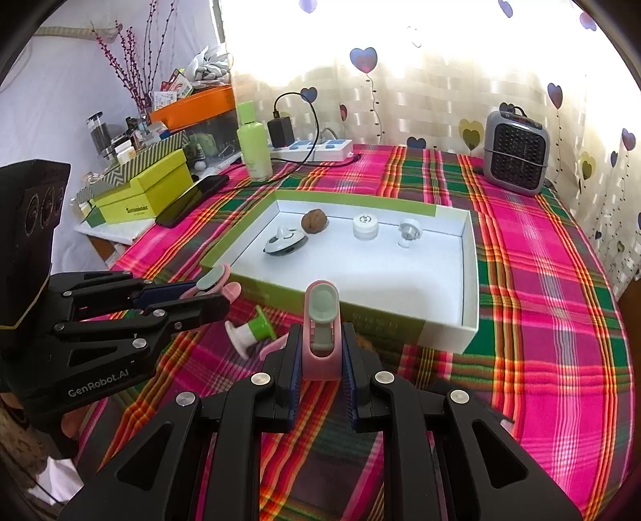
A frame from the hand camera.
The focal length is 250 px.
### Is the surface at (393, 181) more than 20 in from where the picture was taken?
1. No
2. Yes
1

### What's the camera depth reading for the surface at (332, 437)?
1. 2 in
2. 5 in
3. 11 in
2

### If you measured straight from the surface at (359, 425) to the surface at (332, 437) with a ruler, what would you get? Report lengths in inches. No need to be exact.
3 in.

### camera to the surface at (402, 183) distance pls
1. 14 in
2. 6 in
1

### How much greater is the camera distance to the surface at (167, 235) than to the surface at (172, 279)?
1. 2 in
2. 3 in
2

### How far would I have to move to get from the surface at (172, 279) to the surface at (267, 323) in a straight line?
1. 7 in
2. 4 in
1

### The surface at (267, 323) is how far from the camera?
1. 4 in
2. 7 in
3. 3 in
2

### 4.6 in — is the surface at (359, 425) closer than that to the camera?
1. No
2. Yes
2

